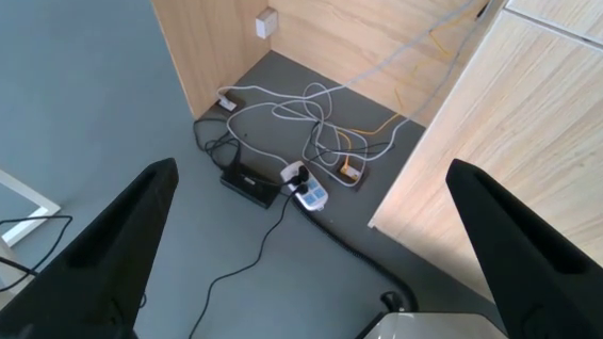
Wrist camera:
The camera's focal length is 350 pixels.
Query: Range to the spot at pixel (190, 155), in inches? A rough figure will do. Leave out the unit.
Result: 46
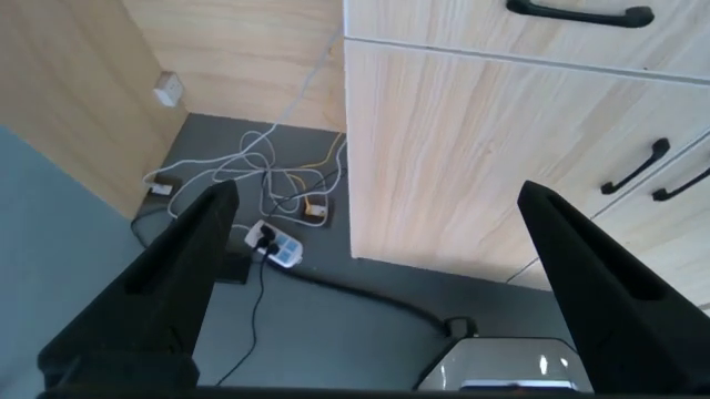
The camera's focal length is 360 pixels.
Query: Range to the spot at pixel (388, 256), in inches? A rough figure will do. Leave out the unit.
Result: 39
